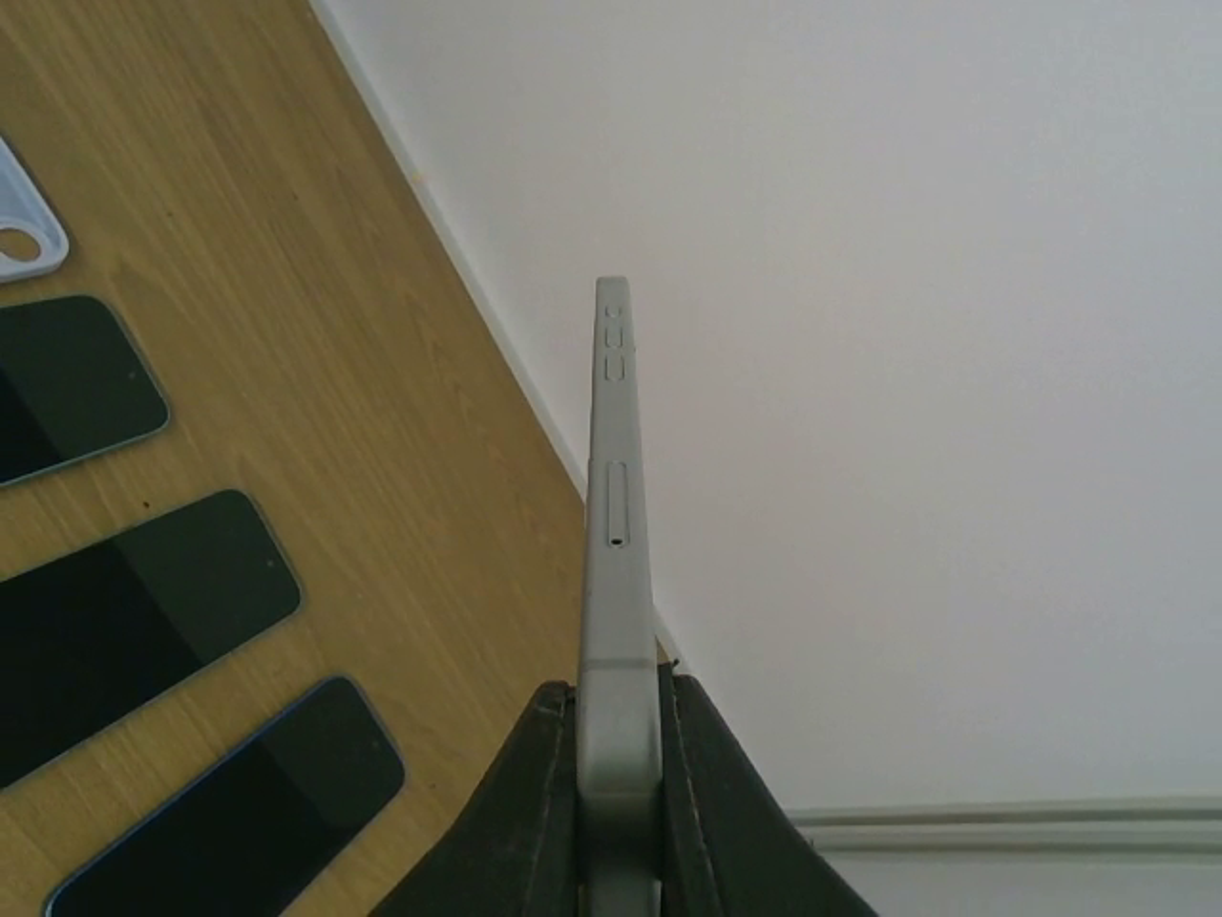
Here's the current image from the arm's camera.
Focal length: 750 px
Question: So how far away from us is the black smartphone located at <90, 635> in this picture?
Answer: Approx. 30 centimetres.

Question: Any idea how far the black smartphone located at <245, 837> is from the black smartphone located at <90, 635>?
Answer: Approx. 11 centimetres.

